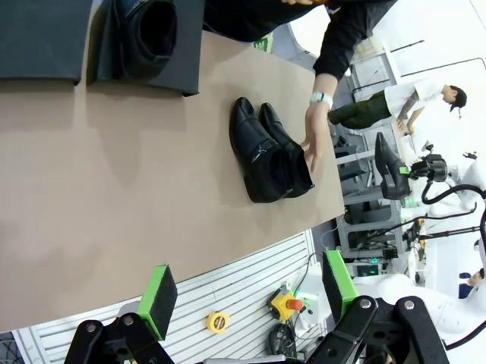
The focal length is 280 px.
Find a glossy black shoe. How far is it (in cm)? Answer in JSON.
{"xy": [302, 183], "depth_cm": 70.7}
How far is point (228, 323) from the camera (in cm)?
73.5
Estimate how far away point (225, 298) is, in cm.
74.6
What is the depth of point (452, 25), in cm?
258.1
